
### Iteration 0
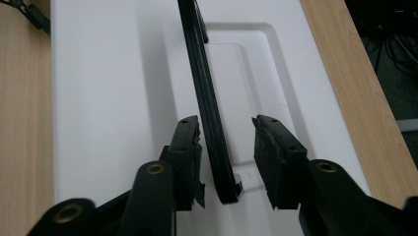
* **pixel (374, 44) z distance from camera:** 137 cm.
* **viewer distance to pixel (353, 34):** 39 cm.

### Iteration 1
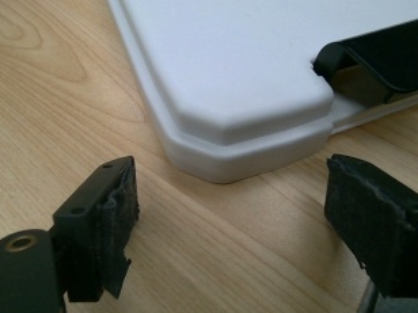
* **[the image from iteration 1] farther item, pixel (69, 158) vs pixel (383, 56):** Pixel (69, 158).
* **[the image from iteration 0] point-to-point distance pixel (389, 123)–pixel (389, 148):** 4 cm.
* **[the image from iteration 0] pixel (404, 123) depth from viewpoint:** 121 cm.
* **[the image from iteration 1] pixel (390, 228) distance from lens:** 7 cm.
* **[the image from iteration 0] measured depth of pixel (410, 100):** 130 cm.
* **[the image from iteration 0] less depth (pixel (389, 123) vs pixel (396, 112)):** Pixel (389, 123).
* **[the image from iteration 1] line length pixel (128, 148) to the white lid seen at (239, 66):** 5 cm.
